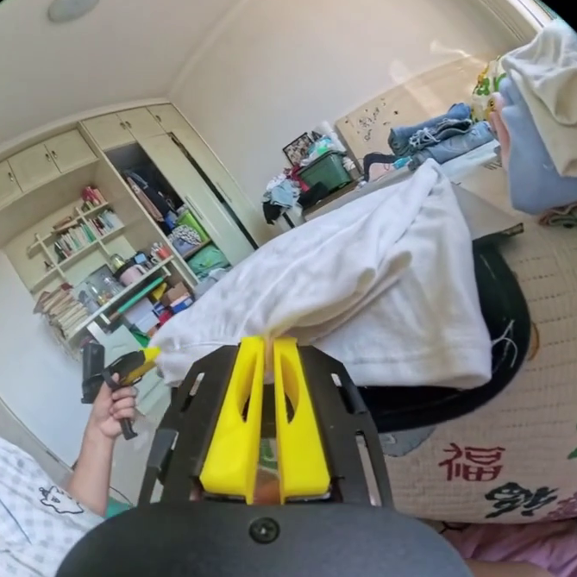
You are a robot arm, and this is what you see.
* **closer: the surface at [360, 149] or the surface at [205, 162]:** the surface at [360, 149]
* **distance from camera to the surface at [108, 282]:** 184 centimeters
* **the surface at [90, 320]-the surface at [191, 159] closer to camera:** the surface at [90, 320]
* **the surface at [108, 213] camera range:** 232 centimeters
